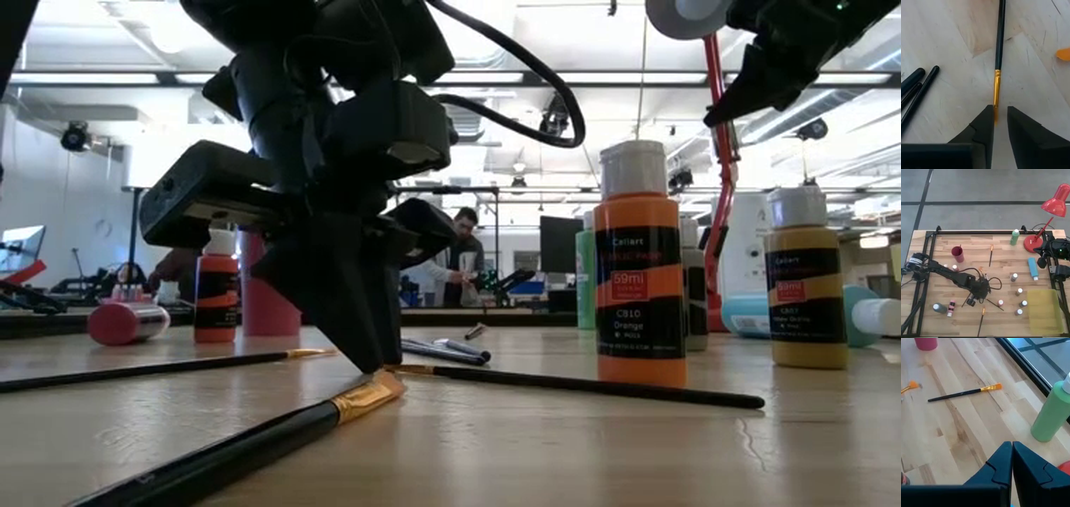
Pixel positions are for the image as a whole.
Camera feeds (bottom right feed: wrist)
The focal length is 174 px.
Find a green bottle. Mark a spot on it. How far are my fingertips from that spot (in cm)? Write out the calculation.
Where the fingertips would meet: at (1015, 450), depth ~ 10.9 cm
Green bottle: at (1056, 408), depth ~ 28.7 cm
Ahead = object depth - fingertip depth = 28.7 - 10.9 = 17.8 cm
Right of the fingertips ~ 8.5 cm
Down from the fingertips ~ -3.8 cm
Distance = sqrt(ahead**2 + right**2 + down**2) = sqrt(17.8**2 + 8.5**2 + (-3.8)**2) = 20.1 cm
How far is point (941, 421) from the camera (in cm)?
37.5
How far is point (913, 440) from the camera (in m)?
0.342
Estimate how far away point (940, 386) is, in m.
0.430
